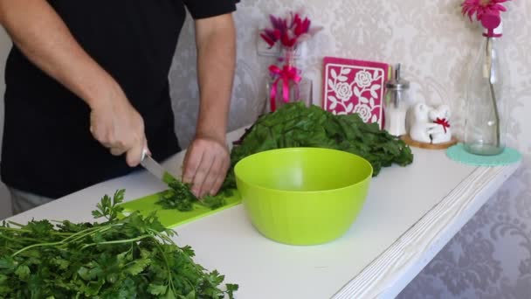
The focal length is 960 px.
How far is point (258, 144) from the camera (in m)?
1.976
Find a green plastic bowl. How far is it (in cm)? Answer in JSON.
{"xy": [302, 193], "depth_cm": 162.4}
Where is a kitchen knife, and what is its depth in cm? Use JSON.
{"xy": [160, 171], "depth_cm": 188.7}
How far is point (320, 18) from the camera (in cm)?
233.9
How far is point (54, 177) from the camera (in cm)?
208.8
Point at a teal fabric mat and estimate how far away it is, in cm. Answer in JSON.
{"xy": [483, 159], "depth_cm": 205.1}
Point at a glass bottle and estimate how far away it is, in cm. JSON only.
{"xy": [486, 96], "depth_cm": 210.1}
